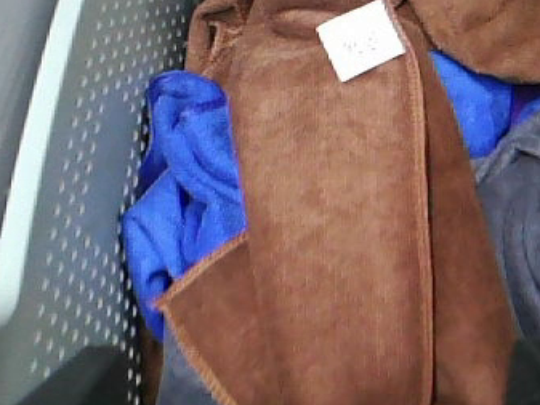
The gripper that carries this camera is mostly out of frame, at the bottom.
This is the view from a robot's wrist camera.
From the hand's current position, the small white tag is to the right.
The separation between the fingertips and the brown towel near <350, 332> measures 19 cm.
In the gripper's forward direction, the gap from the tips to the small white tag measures 24 cm.
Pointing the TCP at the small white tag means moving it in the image up.
